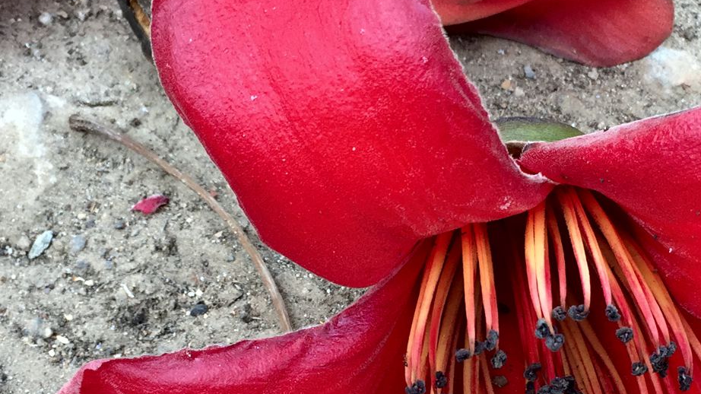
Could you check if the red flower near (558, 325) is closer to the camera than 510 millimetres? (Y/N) Y
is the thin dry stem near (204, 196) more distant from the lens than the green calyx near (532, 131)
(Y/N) Y
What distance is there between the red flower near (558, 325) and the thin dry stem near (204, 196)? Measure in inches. 3.0 inches
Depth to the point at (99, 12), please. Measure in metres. 0.307 metres
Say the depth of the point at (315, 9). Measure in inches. 8.0 inches
